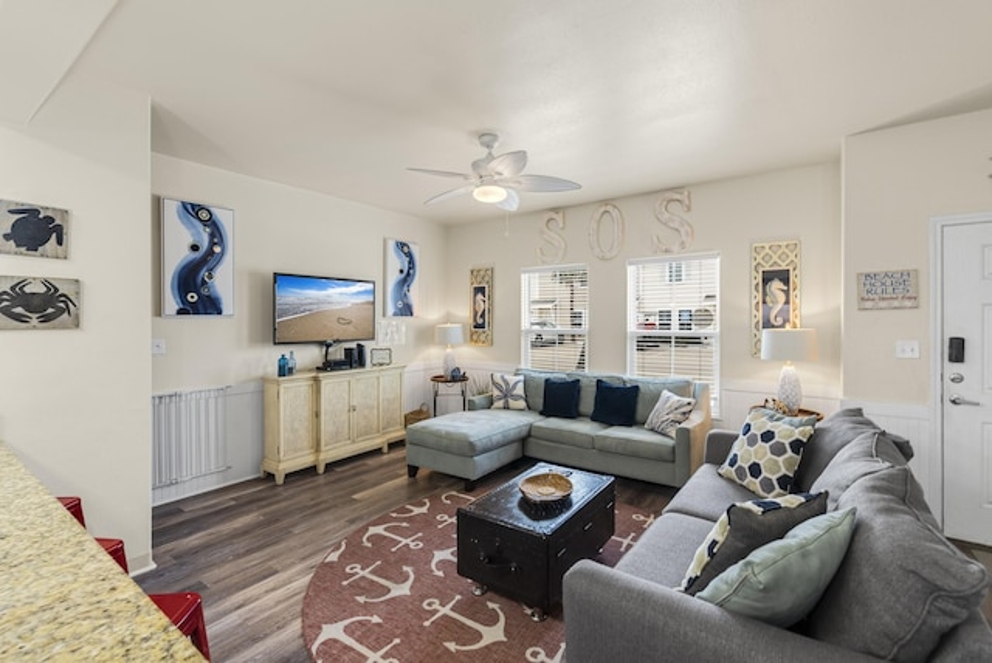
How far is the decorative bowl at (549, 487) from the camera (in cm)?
261.9
